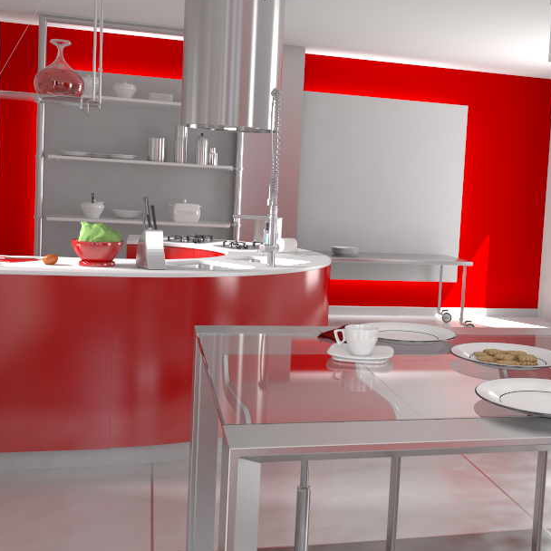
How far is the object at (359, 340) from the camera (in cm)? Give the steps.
Opposite edges: (334, 337), (378, 337)
True size ≈ 7.9 cm
Size in pixels = 378 - 334 = 44 px
Focal length ≈ 800 px
Distance from the camera = focal length × true size / size in pixels = 800 × 7.9 / 44 = 143.6 cm
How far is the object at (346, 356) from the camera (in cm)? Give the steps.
Opposite edges: (327, 351), (393, 355)
True size ≈ 12.0 cm
Size in pixels = √((393 - 327)² + (355 - 351)²) = 66 px
Distance from the camera = focal length × true size / size in pixels = 800 × 12.0 / 66 = 145.5 cm
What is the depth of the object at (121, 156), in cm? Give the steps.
Opposite edges: (107, 155), (136, 157)
True size ≈ 24.8 cm
Size in pixels = √((136 - 107)² + (157 - 155)²) = 29 px
Distance from the camera = focal length × true size / size in pixels = 800 × 24.8 / 29 = 684.1 cm
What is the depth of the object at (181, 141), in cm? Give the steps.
Opposite edges: (181, 124), (180, 163)
True size ≈ 33.5 cm
Size in pixels = √((181 - 180)² + (163 - 124)²) = 39 px
Distance from the camera = focal length × true size / size in pixels = 800 × 33.5 / 39 = 687.2 cm
